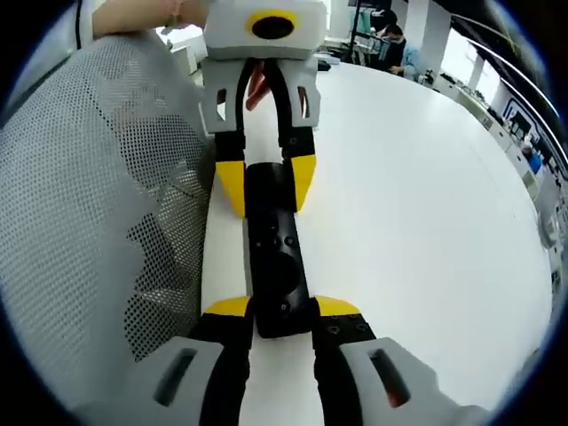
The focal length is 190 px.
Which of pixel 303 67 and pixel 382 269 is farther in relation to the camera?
pixel 382 269

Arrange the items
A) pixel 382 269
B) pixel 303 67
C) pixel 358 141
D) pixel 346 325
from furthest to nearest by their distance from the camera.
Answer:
1. pixel 358 141
2. pixel 382 269
3. pixel 303 67
4. pixel 346 325

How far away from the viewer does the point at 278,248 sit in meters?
0.135

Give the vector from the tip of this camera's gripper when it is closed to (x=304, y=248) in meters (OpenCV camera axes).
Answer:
(0.007, -0.025, 0.022)

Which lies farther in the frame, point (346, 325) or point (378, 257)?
point (378, 257)

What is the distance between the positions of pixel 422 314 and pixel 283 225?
0.152 metres

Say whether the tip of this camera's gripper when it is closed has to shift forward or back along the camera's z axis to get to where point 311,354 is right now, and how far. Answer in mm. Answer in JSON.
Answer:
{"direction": "back", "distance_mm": 23}

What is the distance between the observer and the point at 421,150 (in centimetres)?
23.1

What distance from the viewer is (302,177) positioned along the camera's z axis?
145 mm

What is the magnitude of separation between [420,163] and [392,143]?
53 mm

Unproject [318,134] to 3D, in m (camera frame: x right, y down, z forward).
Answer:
(0.047, -0.104, 0.233)

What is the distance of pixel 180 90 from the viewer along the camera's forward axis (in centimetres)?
16.9

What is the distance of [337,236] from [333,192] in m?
0.048

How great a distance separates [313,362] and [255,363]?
4.2 centimetres

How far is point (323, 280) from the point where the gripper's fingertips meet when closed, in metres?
0.022

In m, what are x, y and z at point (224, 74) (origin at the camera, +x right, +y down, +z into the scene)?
(-0.042, -0.100, 0.104)

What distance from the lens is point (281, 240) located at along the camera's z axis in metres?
0.139

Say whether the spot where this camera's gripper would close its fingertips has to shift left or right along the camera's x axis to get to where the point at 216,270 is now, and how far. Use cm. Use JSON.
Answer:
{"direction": "left", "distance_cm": 6.5}

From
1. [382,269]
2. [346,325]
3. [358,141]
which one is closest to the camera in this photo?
[346,325]

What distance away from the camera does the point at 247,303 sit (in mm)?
95

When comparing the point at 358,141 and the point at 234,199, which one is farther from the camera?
the point at 358,141

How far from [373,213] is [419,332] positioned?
12.6 centimetres

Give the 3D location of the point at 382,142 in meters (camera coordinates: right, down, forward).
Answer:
(0.145, -0.102, 0.232)

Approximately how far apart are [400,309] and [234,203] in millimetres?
166

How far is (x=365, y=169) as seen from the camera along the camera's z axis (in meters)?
0.199

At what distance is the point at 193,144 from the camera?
194mm

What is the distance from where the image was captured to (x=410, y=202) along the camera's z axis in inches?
6.88
